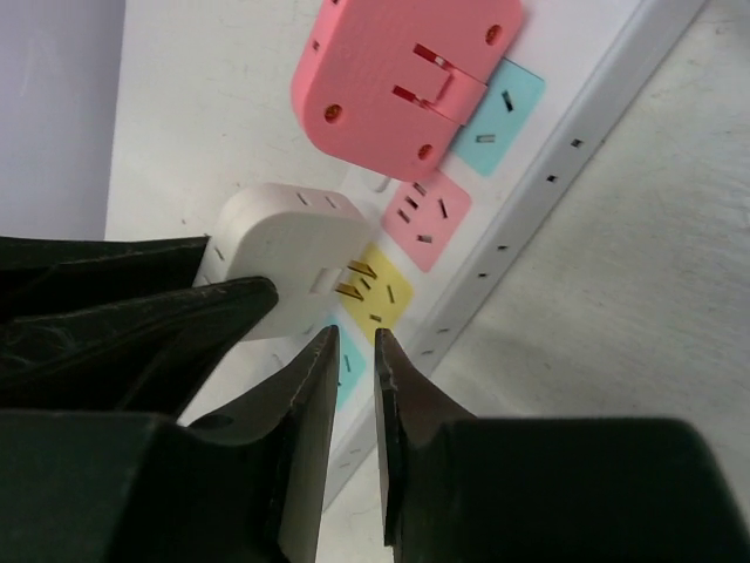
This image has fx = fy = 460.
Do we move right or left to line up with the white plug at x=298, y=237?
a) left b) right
a
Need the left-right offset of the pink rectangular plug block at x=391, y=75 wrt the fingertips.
right 1 centimeter
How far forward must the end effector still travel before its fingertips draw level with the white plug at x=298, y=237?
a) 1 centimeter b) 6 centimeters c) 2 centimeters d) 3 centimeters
d
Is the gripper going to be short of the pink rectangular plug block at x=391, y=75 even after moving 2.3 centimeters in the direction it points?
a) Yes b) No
a
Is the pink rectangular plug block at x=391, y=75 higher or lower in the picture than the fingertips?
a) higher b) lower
a
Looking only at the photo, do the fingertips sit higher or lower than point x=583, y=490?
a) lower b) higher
b
